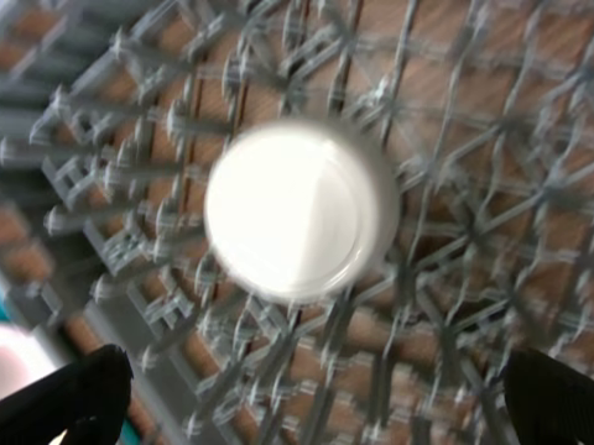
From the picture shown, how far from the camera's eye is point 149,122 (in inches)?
12.88

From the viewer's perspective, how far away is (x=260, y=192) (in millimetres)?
217

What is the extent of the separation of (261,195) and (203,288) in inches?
6.14

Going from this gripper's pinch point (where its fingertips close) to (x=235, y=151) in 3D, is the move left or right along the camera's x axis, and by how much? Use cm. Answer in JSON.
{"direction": "left", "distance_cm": 3.7}

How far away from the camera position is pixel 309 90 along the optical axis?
0.921ft

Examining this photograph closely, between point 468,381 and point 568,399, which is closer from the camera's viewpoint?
point 568,399

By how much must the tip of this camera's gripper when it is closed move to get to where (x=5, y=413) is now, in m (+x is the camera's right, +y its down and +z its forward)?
(-0.049, -0.005, -0.031)

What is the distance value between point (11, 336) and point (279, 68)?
1.145ft

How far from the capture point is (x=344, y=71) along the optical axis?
0.898ft

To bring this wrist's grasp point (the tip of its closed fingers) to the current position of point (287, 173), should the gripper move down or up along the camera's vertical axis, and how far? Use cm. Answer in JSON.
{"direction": "up", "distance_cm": 6.0}

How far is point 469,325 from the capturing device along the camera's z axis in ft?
0.934

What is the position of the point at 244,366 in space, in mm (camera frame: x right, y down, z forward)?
(-44, 122, 344)

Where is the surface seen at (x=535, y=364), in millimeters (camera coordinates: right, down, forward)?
(50, 30, 81)

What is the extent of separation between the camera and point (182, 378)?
34.5 cm

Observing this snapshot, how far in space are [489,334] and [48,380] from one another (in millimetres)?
281

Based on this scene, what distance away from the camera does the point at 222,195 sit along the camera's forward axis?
0.731ft

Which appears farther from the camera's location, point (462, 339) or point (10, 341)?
point (10, 341)

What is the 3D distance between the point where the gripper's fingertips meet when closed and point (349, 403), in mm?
257

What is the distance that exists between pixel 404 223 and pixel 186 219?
17.5 cm

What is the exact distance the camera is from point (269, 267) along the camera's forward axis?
22.6 cm

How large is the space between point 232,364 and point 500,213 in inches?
9.65

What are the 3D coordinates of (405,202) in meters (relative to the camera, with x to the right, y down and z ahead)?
(0.077, -0.014, 0.282)

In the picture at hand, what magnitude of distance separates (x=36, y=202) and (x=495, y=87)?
0.358m

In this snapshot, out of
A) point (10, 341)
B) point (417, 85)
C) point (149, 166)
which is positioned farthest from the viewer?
point (10, 341)

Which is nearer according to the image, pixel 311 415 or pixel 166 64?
pixel 166 64

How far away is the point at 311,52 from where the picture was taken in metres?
0.275

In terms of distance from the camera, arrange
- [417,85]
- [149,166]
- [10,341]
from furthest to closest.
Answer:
[10,341] → [149,166] → [417,85]
